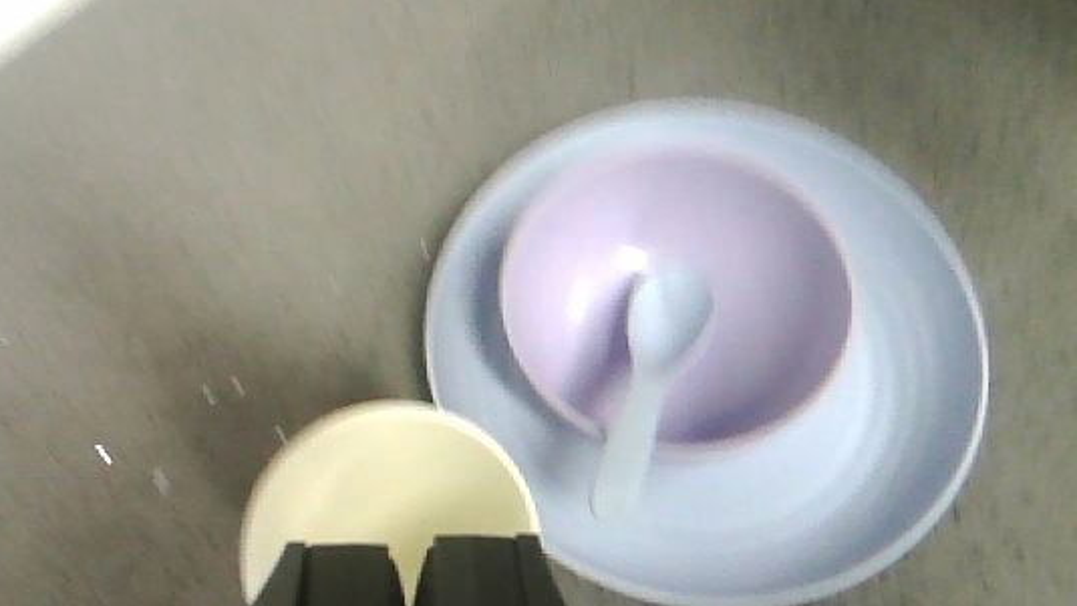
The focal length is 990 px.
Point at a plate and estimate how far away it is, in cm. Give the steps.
Location: (784, 520)
Opposite edges: (555, 134), (880, 570)
Apparent size = √((880 - 555)² + (570 - 134)²) = 544 px
True size ≈ 22.9 cm
Depth = focal length · true size / apparent size = 990 · 22.9 / 544 = 41.7 cm
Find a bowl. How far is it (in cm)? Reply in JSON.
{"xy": [631, 212], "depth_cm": 43.4}
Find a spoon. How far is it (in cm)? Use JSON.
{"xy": [671, 303], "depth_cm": 43.8}
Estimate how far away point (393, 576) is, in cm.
10.9
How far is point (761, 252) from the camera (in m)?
0.422
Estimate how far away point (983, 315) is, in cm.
43.1
